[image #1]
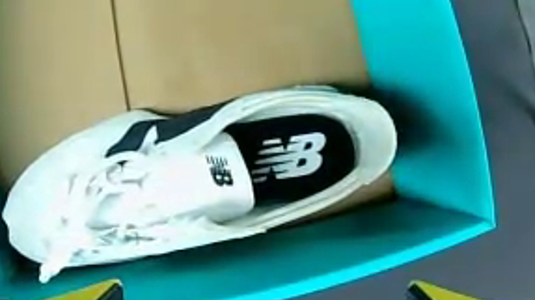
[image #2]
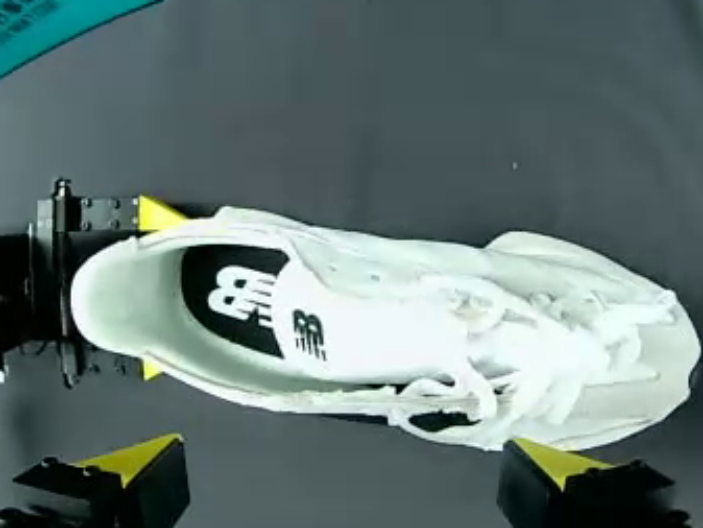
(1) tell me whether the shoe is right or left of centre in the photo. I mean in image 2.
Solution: Right
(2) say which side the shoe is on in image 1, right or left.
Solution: Left
